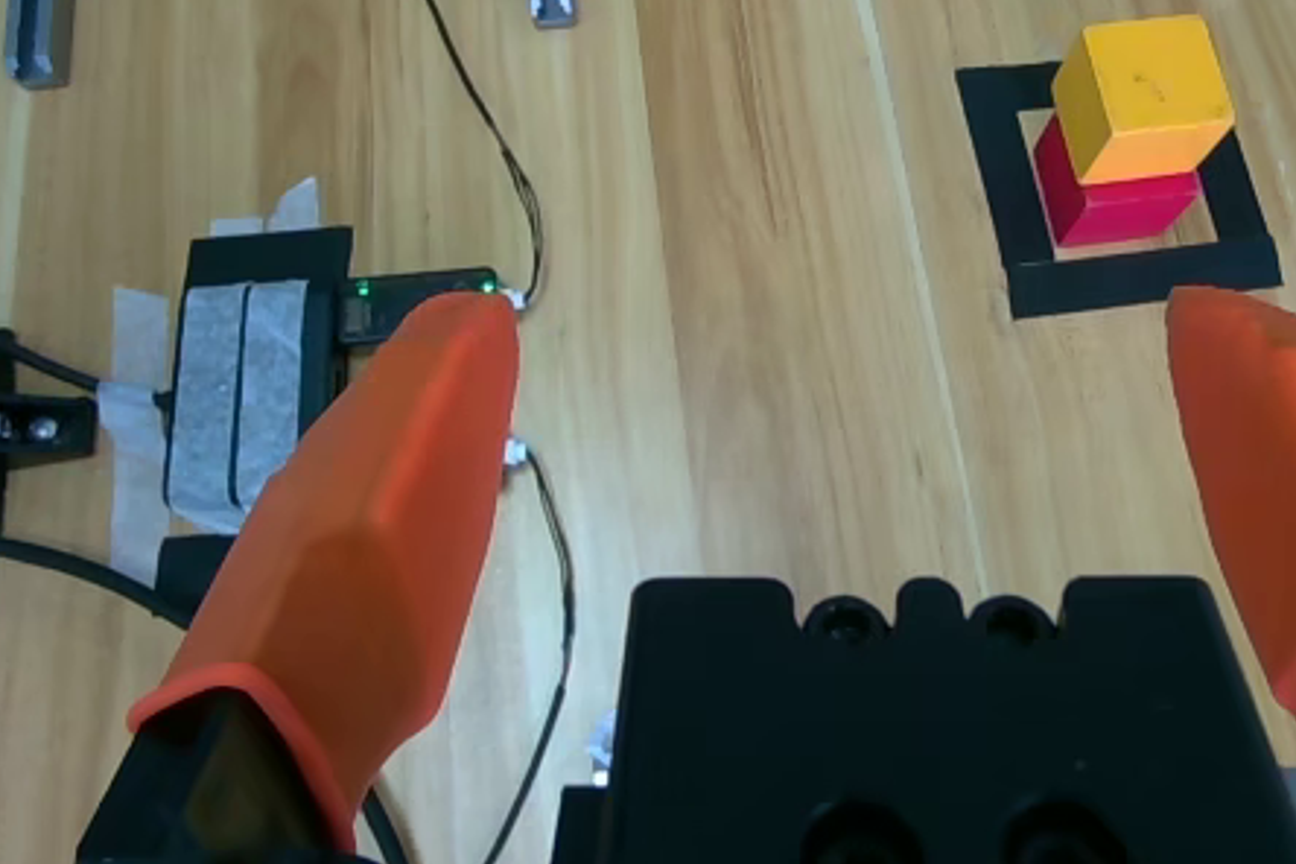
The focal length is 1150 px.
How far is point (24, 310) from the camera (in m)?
0.389
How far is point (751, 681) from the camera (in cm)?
7.5
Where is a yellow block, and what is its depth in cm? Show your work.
Location: (1139, 94)
Edge pixels: (1059, 110), (1223, 87)
Span in the image = √((1223 - 1059)² + (110 - 87)²) = 166 px
Real span ≈ 5.2 cm
Depth = focal length · real span / span in the image = 1150 · 5.2 / 166 = 36.0 cm
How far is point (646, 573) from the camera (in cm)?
37.0
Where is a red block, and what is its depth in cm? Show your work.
Location: (1087, 214)
Edge pixels: (1038, 172), (1170, 227)
Span in the image = √((1170 - 1038)² + (227 - 172)²) = 143 px
Real span ≈ 5.0 cm
Depth = focal length · real span / span in the image = 1150 · 5.0 / 143 = 40.2 cm
